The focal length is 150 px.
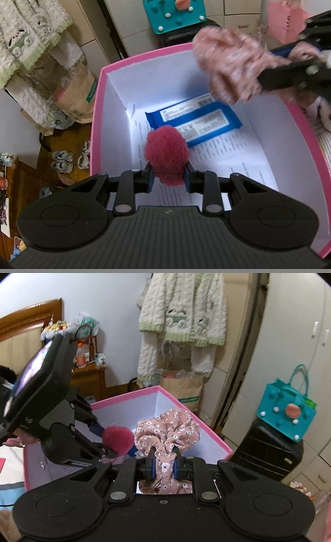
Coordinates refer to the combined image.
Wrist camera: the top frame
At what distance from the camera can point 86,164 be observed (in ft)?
3.17

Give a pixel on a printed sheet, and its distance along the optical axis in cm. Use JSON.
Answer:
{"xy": [238, 153], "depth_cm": 21.5}

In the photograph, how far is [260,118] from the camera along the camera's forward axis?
19.1 cm

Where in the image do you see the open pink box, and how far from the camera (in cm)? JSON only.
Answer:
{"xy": [97, 115], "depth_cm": 15.9}

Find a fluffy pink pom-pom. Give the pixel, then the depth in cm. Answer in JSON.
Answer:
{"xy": [166, 153], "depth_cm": 13.7}

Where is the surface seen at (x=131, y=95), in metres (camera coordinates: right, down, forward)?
(-0.060, -0.054, 0.253)

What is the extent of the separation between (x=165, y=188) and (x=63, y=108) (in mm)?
903

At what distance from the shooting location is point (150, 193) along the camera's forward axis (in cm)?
20.7

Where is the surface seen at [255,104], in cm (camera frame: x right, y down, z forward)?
(12.8, -3.4, 19.6)

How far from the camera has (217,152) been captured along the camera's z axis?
8.75 inches

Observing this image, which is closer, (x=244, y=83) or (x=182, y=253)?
(x=182, y=253)

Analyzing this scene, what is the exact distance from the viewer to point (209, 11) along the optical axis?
77.5cm

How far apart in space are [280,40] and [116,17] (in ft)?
3.36

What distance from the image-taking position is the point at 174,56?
0.20 m

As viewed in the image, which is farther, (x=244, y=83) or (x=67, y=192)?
(x=244, y=83)

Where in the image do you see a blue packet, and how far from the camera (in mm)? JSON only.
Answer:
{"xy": [194, 122], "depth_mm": 239}

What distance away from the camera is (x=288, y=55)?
0.267ft

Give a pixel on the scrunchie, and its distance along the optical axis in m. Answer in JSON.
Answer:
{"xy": [231, 64], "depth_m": 0.093}

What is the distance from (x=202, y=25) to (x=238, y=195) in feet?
2.89

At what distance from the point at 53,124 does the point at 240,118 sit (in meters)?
1.16

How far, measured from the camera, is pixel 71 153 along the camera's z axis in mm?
1059

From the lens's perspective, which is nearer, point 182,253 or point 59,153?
point 182,253
